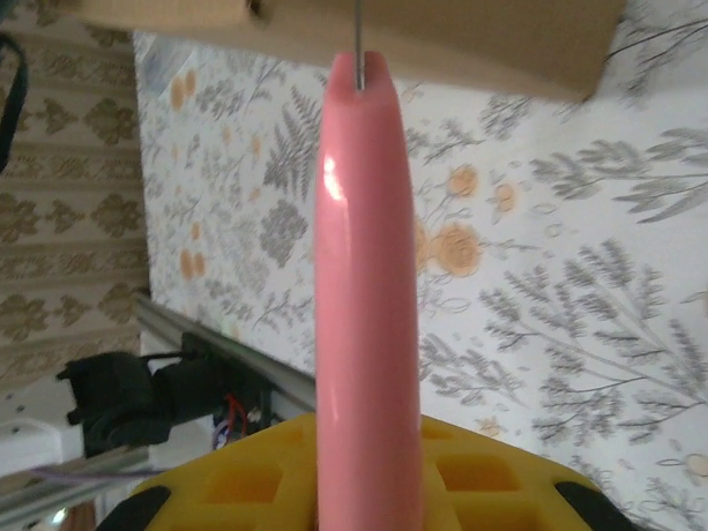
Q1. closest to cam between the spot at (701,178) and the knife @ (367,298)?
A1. The knife @ (367,298).

